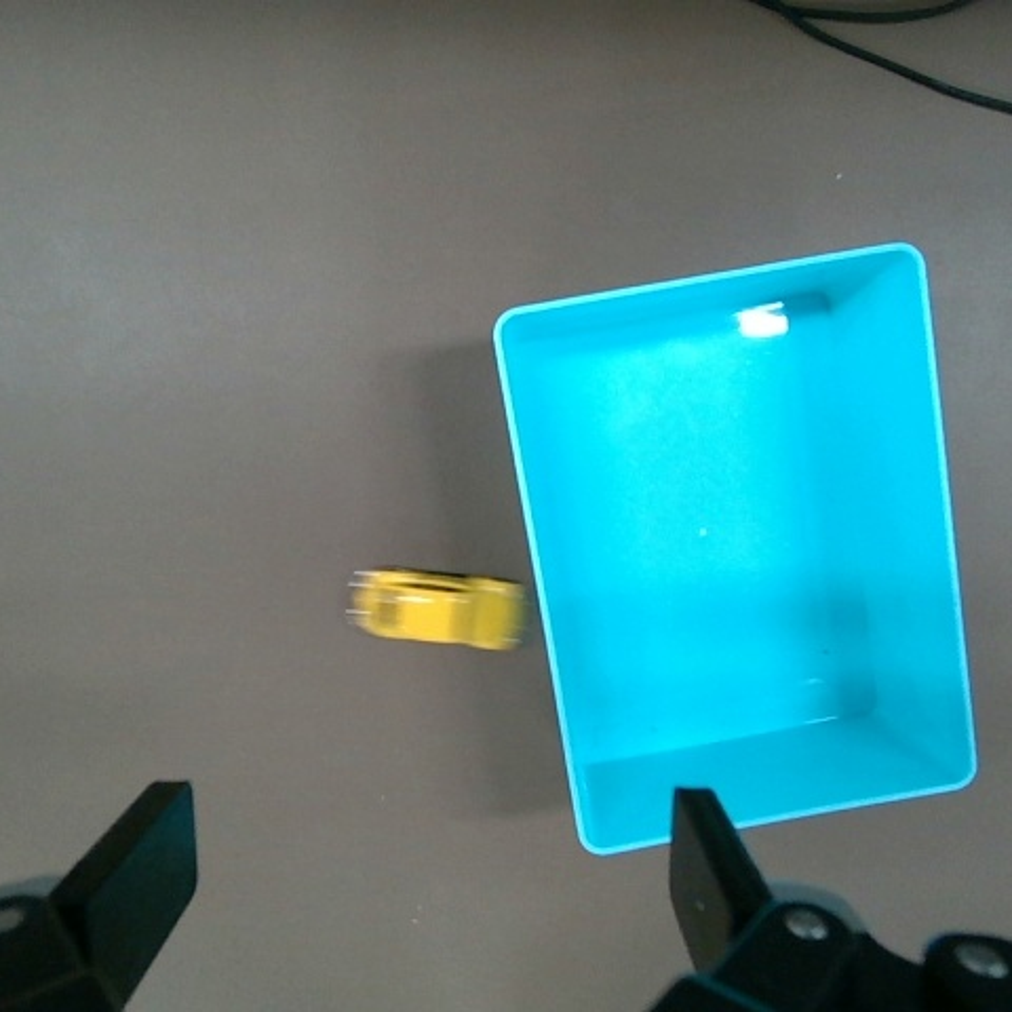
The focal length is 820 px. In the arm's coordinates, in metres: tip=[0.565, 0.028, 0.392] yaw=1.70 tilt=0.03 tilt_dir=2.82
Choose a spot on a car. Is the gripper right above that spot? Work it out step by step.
Car: at (433, 612)
Going straight down, the gripper lands at: (464, 547)
Gap right in the picture ≈ -0.021 m
Gap up in the picture ≈ -0.039 m
Picture right, in the arm's axes = (cos(yaw), sin(yaw)) = (cos(1.70), sin(1.70)) = (-0.129, 0.992)
Picture up, in the arm's axes = (-sin(yaw), cos(yaw)) = (-0.992, -0.129)
Move = gap right * picture right + gap up * picture up = -0.021 * (-0.129, 0.992) + (-0.039) * (-0.992, -0.129) = (0.041, -0.016) m
Target = tip + move = (0.565, 0.028) + (0.041, -0.016) = (0.606, 0.012) m
Distance to move = sqrt(0.041^2 + (-0.016)^2) = 0.044 m
Lined up (within 0.02 m)? 0.044 >= 0.02, so no
